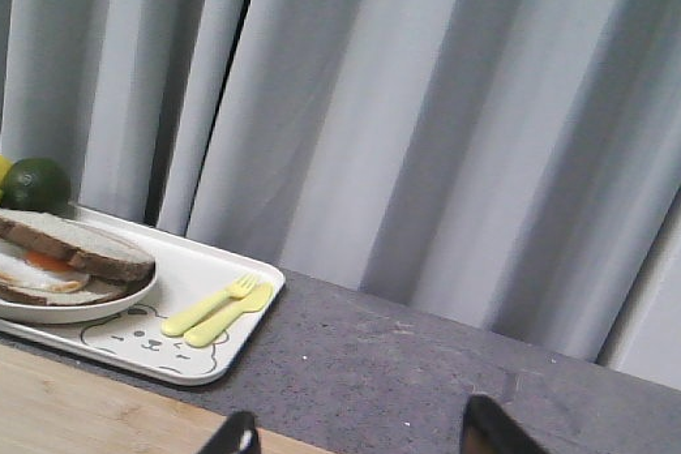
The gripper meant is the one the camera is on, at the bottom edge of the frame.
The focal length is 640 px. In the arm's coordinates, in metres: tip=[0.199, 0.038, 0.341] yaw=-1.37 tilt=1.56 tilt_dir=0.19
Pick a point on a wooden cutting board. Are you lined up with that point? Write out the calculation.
Wooden cutting board: at (54, 450)
Spot straight below the gripper: below the image
Error right in the image ~ -0.144 m
Error up in the image ~ 0.230 m
Image right, in the arm's axes = (cos(yaw), sin(yaw)) = (cos(-1.37), sin(-1.37)) = (0.199, -0.980)
Image up, in the arm's axes = (-sin(yaw), cos(yaw)) = (0.980, 0.199)
Move = error right * image right + error up * image up = -0.144 * (0.199, -0.980) + 0.230 * (0.980, 0.199) = (0.197, 0.187) m
Goal = tip + move = (0.199, 0.038) + (0.197, 0.187) = (0.396, 0.225) m
Length of the move = sqrt(0.197**2 + 0.187**2) = 0.272 m
Lined up (within 0.02 m)? 0.272 >= 0.02, so no
